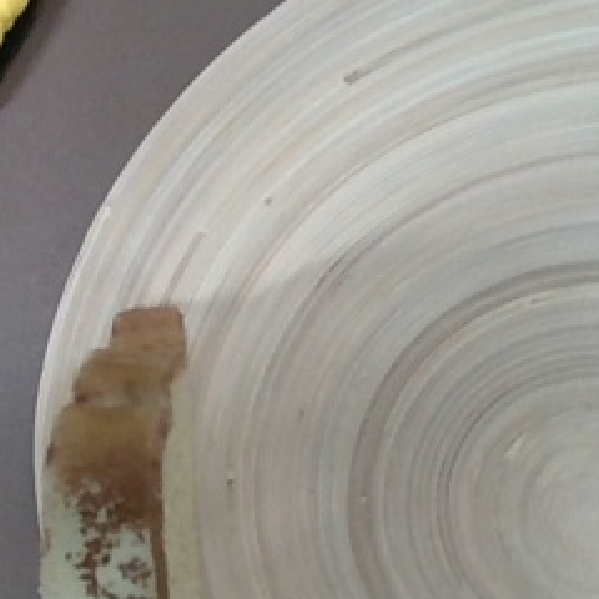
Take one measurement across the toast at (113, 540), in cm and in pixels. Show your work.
True size ≈ 1.7 cm
Endpoints: (42, 538), (162, 543)
Apparent size = √((162 − 42)² + (543 − 538)²) = 120 px
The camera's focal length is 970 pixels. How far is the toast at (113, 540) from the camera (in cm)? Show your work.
Depth = focal length × true size ÷ apparent size = 970 × 1.7 ÷ 120 = 13.7 cm
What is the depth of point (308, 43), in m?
0.231
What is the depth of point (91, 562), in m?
0.136
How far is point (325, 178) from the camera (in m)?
0.247
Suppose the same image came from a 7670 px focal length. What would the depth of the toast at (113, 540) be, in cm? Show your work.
Depth = focal length × true size ÷ apparent size = 7670 × 1.7 ÷ 120 = 108.7 cm
